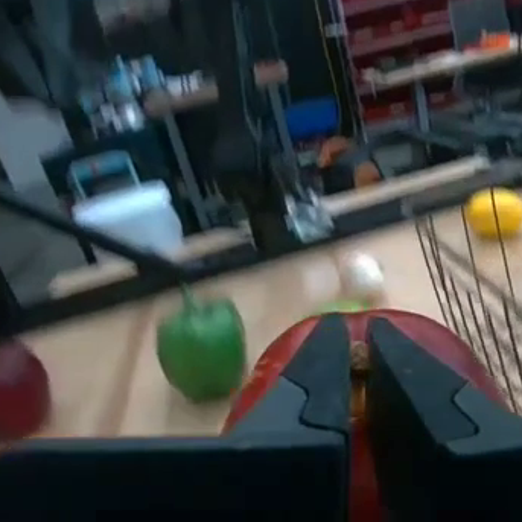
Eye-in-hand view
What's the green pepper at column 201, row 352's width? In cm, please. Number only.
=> 7.0
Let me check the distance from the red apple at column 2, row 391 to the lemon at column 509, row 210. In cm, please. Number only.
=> 52.9
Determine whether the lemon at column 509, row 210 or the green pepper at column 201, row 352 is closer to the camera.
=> green pepper
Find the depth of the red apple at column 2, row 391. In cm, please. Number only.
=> 41.0
